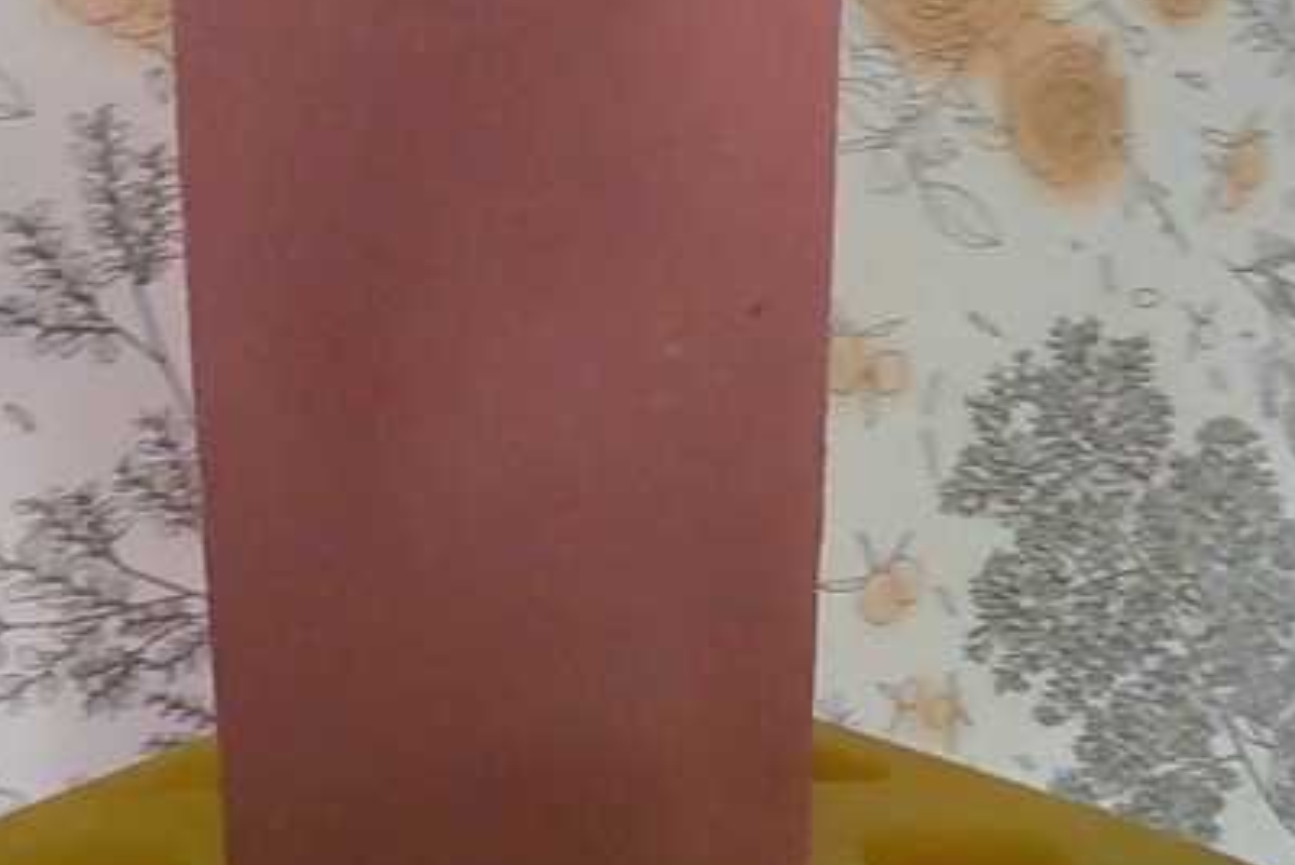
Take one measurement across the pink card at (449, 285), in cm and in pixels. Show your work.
True size ≈ 2.7 cm
Endpoints: (192, 285), (827, 285)
Apparent size = 827 − 192 = 635 px
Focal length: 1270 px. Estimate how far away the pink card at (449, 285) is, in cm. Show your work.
Depth = focal length × true size / apparent size = 1270 × 2.7 / 635 = 5.4 cm
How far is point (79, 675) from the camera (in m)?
0.186
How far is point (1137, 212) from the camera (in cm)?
25.3
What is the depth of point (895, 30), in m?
0.225
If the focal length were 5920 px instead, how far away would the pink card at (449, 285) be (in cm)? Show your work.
Depth = focal length × true size / apparent size = 5920 × 2.7 / 635 = 25.2 cm
